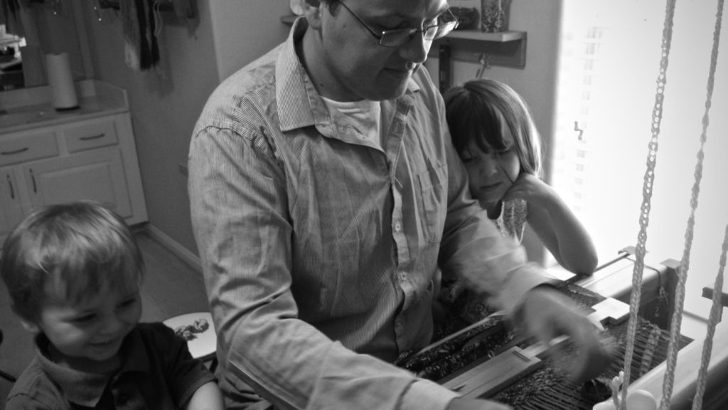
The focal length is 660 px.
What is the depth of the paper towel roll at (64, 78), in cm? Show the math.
Opposite edges: (55, 54), (66, 110)
Physical span: about 32.7 cm
Span in the image = sqrt((66 - 55)^2 + (110 - 54)^2) = 57 px
Depth = focal length * physical span / span in the image = 660 * 32.7 / 57 = 378.6 cm
